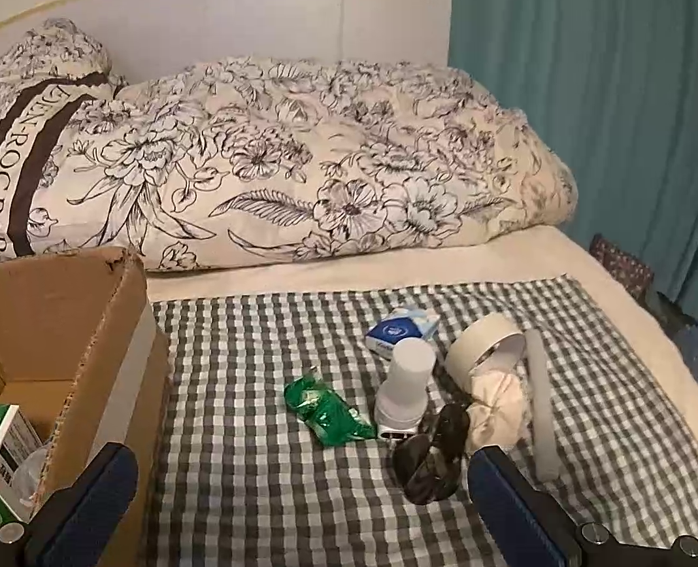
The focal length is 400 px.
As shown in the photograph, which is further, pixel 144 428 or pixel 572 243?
pixel 572 243

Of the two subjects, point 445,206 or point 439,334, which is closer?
point 439,334

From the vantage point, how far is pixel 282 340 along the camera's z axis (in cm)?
43.1

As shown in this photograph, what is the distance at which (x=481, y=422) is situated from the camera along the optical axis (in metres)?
0.32

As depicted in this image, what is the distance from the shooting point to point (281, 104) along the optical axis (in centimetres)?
66.2

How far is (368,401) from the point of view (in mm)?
364

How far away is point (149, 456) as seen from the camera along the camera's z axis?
0.24 m

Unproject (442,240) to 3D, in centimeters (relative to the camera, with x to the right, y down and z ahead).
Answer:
(14.5, -6.9, 61.5)

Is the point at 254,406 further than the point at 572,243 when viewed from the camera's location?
No

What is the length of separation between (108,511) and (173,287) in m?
0.47

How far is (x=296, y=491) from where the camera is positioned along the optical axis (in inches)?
10.90

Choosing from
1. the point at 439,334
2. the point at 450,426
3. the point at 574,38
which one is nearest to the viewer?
the point at 450,426

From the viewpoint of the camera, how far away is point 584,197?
1532 millimetres

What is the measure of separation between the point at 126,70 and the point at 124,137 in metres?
0.77

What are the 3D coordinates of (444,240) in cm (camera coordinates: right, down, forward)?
(14.9, -6.9, 61.5)

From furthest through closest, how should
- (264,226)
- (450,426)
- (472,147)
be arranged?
(472,147) → (264,226) → (450,426)

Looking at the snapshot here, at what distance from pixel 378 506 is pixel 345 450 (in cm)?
5.9

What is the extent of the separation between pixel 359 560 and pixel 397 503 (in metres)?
0.06

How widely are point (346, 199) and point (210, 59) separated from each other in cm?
83.3

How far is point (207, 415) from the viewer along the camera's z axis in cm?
33.0

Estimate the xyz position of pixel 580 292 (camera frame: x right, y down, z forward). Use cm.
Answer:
(32.9, 0.3, 50.4)

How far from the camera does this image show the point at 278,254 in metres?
0.53

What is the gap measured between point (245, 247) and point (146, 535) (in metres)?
0.37
